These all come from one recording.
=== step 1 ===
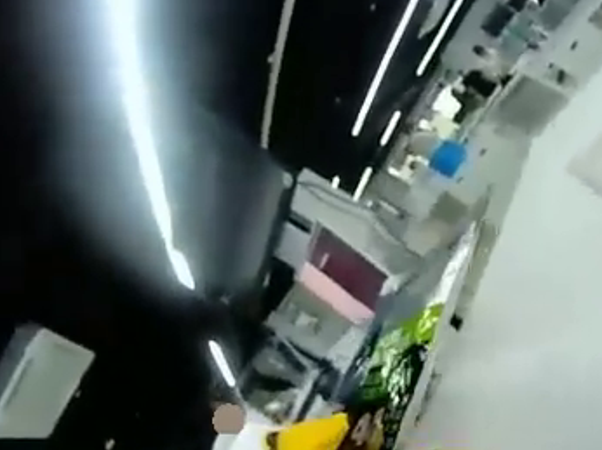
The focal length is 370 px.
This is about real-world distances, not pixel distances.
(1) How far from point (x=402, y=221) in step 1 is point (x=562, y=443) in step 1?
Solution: Around 3.87 m, point to point.
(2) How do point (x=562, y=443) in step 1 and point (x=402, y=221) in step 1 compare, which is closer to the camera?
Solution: Closer: point (x=562, y=443) in step 1
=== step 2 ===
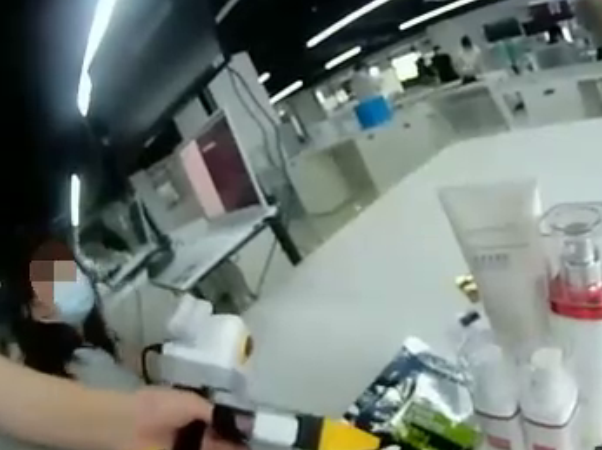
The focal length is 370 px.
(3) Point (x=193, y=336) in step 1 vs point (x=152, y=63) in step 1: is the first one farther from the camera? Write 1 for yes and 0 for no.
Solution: 1
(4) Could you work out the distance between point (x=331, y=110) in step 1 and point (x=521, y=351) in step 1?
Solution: Roughly 4.69 m.
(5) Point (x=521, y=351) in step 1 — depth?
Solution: Approximately 0.41 m.
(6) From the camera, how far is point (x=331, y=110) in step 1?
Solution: It's roughly 4.78 m from the lens.
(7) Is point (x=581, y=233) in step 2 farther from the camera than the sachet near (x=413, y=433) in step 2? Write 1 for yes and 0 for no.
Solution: 0
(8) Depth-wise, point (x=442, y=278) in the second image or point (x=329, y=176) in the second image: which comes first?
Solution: The closer one is point (x=442, y=278) in the second image.
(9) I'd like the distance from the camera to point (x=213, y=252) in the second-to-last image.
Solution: It's roughly 1.08 m from the lens.
